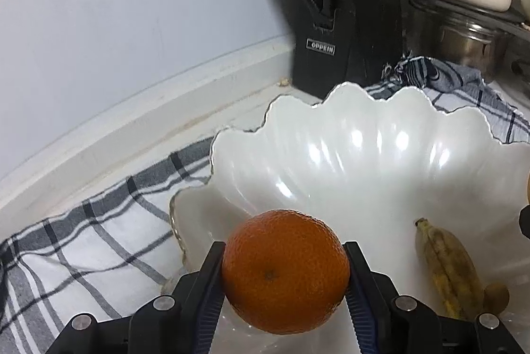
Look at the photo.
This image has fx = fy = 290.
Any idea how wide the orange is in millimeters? approximately 45 mm
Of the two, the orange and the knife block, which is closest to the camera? the orange
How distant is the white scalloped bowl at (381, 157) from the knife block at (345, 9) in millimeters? approximately 168 mm
